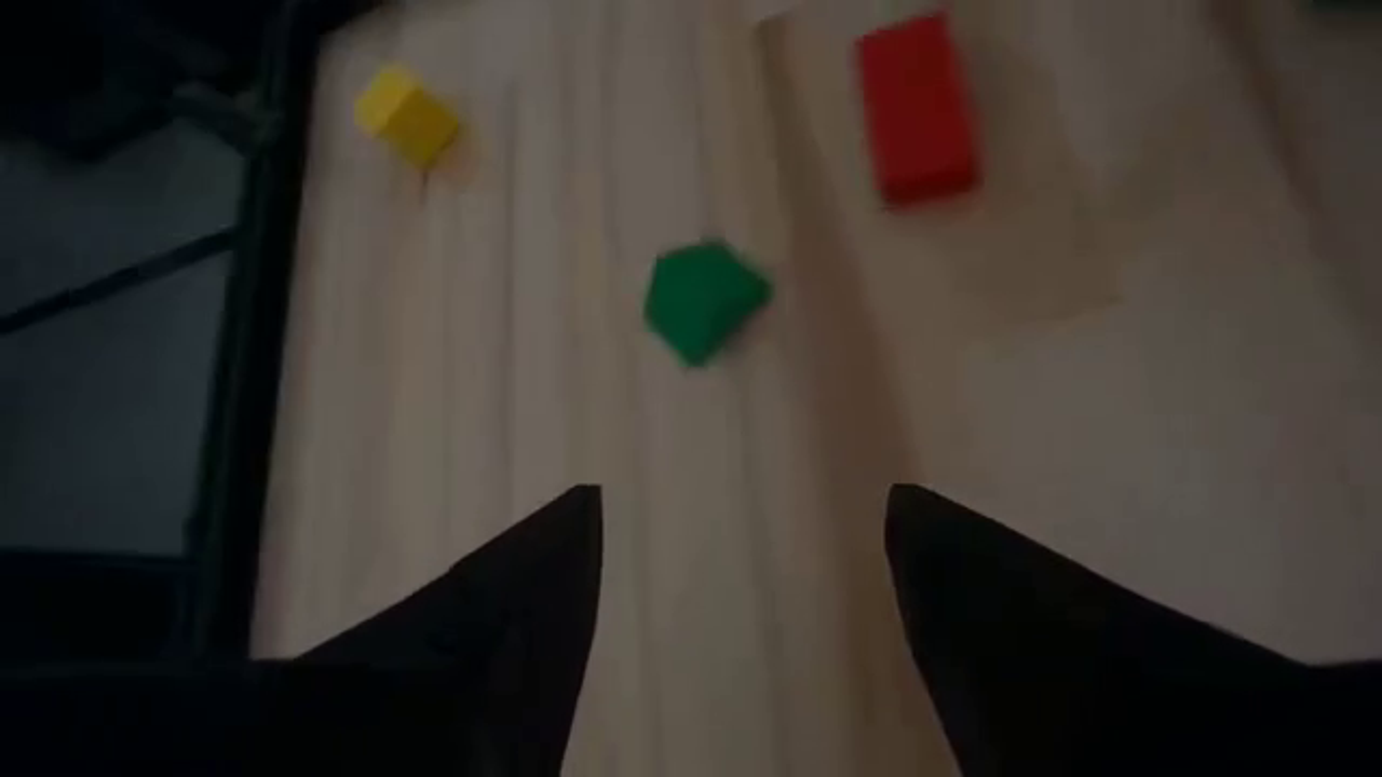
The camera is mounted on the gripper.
Which side of the frame, right or left, would you cut away to lose the green cube at (702, 303) while keeping the red block at (914, 106)?
1. left
2. right
Answer:
1
Measuring in pixels up from the bottom edge of the photo, is the red block at (914, 106) at a lesser height than the green cube at (702, 303)?
1. no
2. yes
Answer:
1
With the camera looking straight north, which compass direction, east or west, leads from the yellow cube at (407, 113) toward the red block at (914, 106)?
1. west
2. east
Answer:
2
In pixel coordinates with the origin at the top-left and y increasing downward, which has the larger y value: the yellow cube at (407, 113) or the green cube at (702, 303)?
1. the yellow cube
2. the green cube
Answer:
2
Reading across the image the way English is read, which one comes earlier, the green cube at (702, 303) or the yellow cube at (407, 113)?
1. the green cube
2. the yellow cube
Answer:
2
